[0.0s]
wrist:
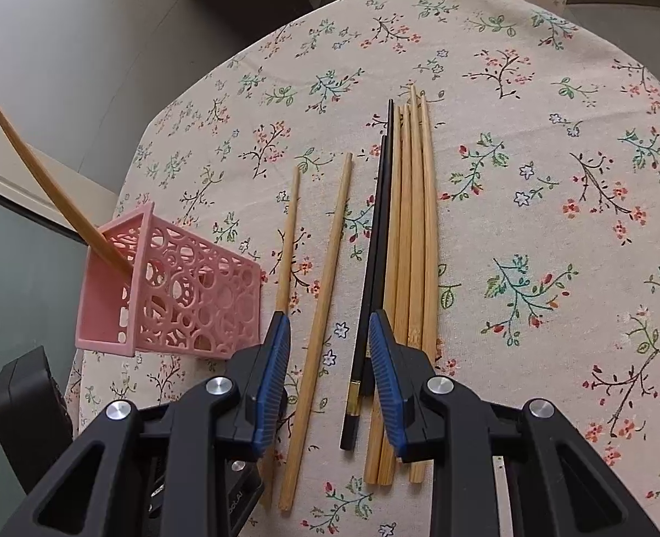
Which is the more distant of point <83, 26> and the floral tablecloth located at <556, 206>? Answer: point <83, 26>
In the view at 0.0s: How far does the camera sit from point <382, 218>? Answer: 197 mm
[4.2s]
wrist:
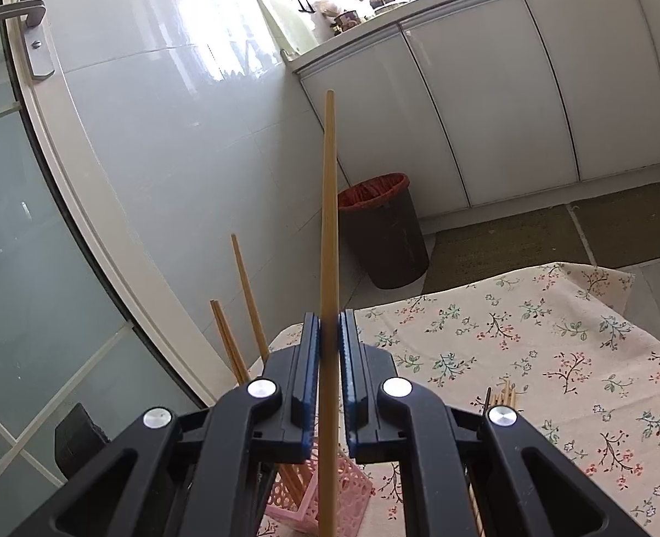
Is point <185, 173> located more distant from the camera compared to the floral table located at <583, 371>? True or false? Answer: true
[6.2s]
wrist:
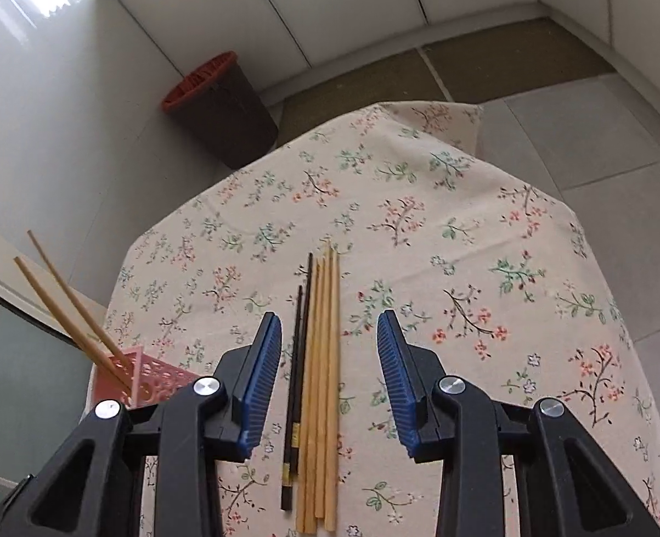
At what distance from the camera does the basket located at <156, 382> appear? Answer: 225 mm
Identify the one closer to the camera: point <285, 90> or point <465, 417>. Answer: point <465, 417>
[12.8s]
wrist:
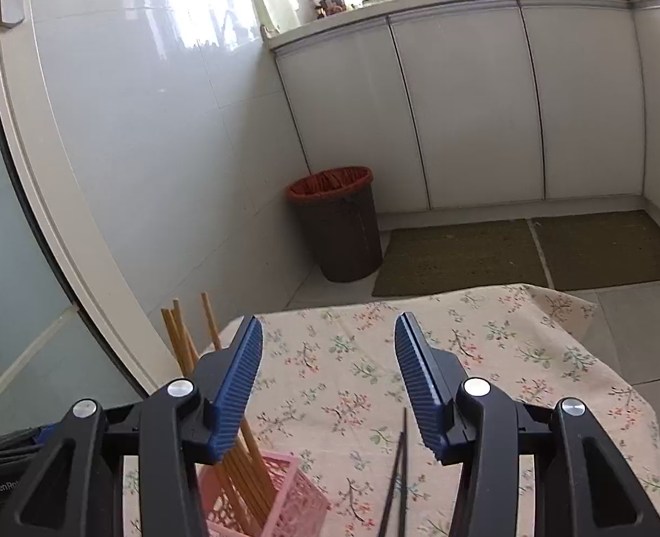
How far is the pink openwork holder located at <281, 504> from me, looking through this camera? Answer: 186 mm
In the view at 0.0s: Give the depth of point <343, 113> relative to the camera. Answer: 241 mm
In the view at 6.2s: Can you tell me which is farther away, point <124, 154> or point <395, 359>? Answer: point <124, 154>
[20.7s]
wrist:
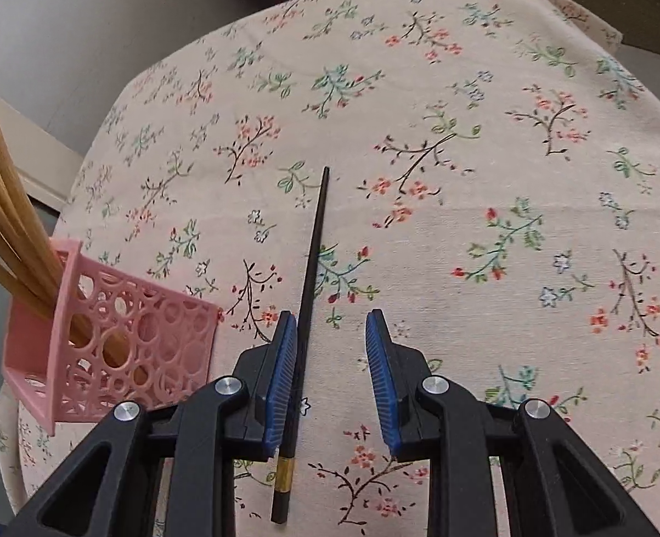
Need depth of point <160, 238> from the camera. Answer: 223 mm
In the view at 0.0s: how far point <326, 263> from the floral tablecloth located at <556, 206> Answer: 140 mm
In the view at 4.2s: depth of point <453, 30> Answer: 752 mm
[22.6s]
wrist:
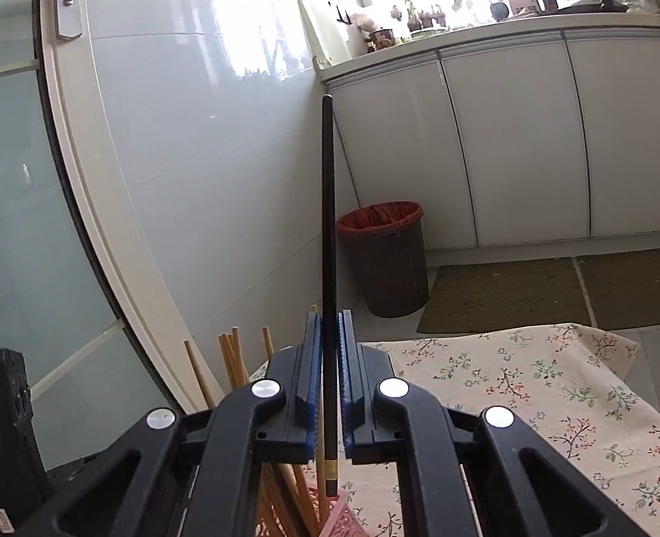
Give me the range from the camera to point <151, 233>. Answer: 527 mm
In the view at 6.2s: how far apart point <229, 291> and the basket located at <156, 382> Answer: 146 mm
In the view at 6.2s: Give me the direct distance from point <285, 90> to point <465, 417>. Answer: 1164 mm
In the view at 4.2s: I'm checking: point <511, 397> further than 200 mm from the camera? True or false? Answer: true
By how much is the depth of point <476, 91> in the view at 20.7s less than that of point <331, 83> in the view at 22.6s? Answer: 843 mm
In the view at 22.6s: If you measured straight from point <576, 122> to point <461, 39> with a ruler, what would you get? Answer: 414 mm
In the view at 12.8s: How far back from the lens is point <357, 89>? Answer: 939 mm
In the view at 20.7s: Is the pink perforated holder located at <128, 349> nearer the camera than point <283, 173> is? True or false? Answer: true
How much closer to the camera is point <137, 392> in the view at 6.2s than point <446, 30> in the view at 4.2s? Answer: 556 mm
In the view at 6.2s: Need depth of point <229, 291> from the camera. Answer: 354 mm
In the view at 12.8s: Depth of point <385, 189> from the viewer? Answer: 1111 mm
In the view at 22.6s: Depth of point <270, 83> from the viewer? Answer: 793 mm
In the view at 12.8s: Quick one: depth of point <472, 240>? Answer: 1023 mm
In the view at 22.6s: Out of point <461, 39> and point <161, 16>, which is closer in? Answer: point <161, 16>
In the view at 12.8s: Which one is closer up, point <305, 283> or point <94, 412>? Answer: point <94, 412>
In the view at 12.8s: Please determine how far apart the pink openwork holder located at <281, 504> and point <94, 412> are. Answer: 177 mm
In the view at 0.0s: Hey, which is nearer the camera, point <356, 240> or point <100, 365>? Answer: point <356, 240>
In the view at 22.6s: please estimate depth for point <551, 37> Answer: 627 mm
